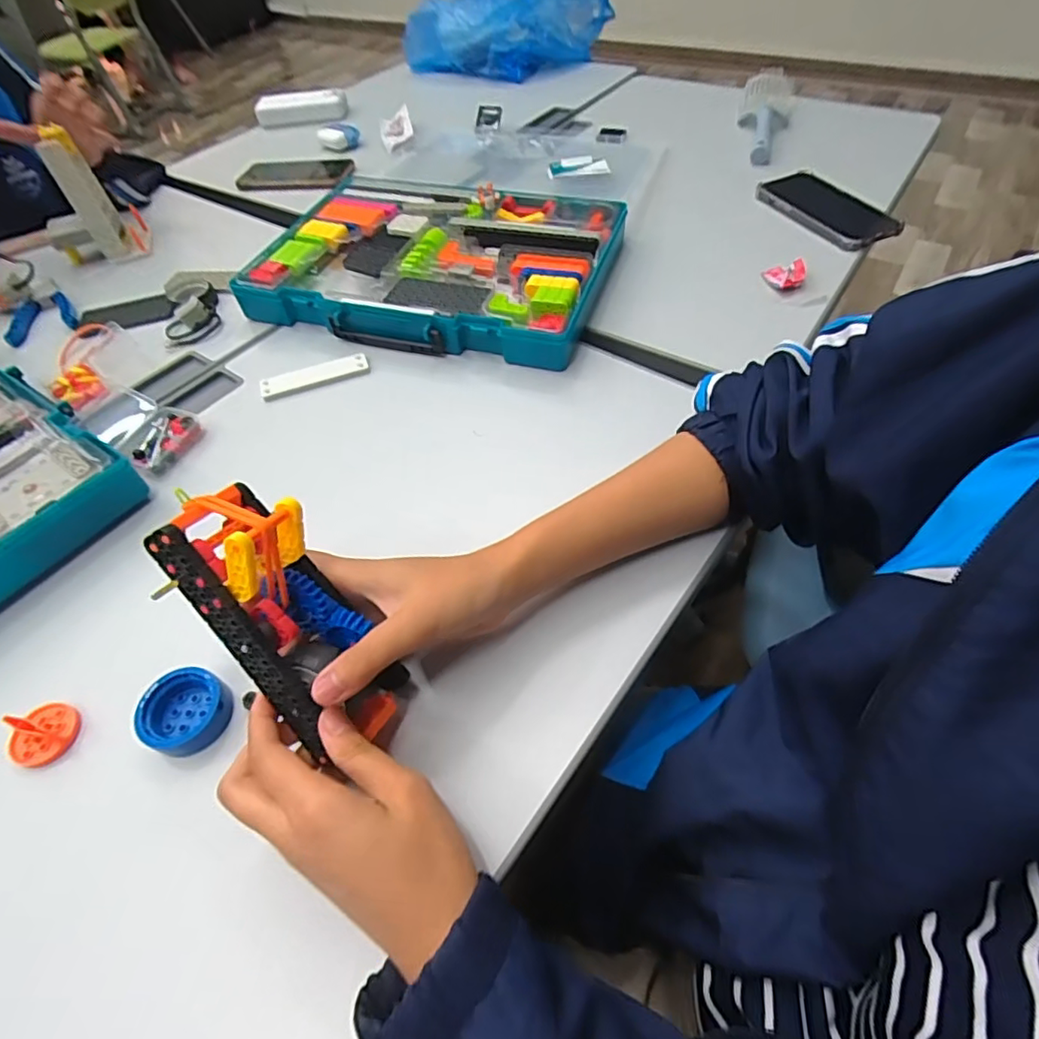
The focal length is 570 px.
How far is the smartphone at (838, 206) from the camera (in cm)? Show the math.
Edge pixels: (756, 188), (903, 229)
Actual size parallel to the image plane ≈ 17.9 cm
Size in pixels = √((903 − 756)² + (229 − 188)²) = 153 px
Depth = focal length × actual size / size in pixels = 570 × 17.9 / 153 = 66.7 cm
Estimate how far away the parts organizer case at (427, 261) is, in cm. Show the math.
Edge pixels: (241, 268), (592, 314)
Actual size parallel to the image plane ≈ 38.4 cm
Size in pixels = √((592 − 241)² + (314 − 268)²) = 354 px
Depth = focal length × actual size / size in pixels = 570 × 38.4 / 354 = 61.8 cm
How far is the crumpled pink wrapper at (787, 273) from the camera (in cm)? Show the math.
Edge pixels: (763, 279), (806, 264)
Actual size parallel to the image plane ≈ 4.6 cm
Size in pixels = √((806 − 763)² + (279 − 264)²) = 46 px
Depth = focal length × actual size / size in pixels = 570 × 4.6 / 46 = 57.0 cm
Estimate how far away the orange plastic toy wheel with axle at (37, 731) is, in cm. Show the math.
Edge pixels: (2, 720), (81, 720)
Actual size parallel to the image plane ≈ 4.8 cm
Size in pixels = 81 − 2 = 79 px
Depth = focal length × actual size / size in pixels = 570 × 4.8 / 79 = 34.6 cm
